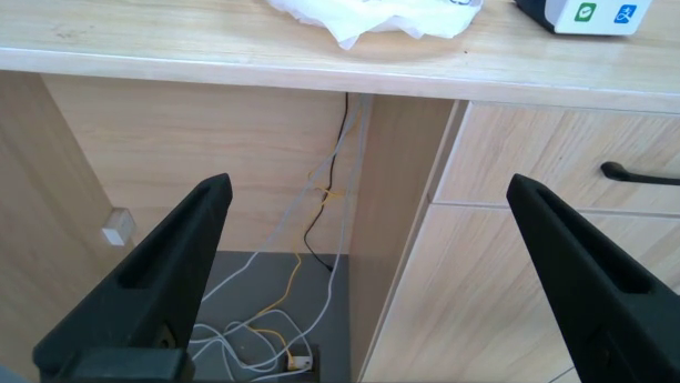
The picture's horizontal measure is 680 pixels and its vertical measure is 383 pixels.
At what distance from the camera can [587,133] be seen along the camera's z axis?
0.333m

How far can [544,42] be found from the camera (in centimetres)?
36.7

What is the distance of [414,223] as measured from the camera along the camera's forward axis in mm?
444

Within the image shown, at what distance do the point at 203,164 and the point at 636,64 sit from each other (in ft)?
3.053

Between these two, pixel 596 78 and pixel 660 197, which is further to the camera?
pixel 660 197

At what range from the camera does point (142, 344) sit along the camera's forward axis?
0.071 m

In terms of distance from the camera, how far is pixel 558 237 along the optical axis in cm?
10.1

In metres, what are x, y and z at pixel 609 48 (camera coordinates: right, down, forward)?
(0.276, -0.147, 0.372)

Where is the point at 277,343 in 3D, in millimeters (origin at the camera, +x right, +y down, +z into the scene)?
(-185, 457, 1095)

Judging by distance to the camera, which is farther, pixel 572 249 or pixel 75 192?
pixel 75 192

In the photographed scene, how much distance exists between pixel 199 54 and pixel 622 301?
0.310m

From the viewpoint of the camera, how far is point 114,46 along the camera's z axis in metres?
0.297

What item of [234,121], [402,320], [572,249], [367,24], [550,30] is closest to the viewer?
[572,249]

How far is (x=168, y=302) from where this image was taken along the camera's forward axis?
8.2cm

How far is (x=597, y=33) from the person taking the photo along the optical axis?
14.97 inches

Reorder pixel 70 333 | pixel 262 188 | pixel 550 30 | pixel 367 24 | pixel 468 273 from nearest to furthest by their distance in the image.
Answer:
pixel 70 333 → pixel 367 24 → pixel 550 30 → pixel 468 273 → pixel 262 188

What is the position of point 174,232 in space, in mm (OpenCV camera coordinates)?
(-44, 11, 98)

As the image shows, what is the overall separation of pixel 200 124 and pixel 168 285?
35.69 inches

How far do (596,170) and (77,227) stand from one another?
3.676ft

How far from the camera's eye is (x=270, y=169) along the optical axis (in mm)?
1014

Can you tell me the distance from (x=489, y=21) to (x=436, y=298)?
38.0 cm

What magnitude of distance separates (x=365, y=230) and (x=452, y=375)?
0.378m

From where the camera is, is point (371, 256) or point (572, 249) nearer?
point (572, 249)
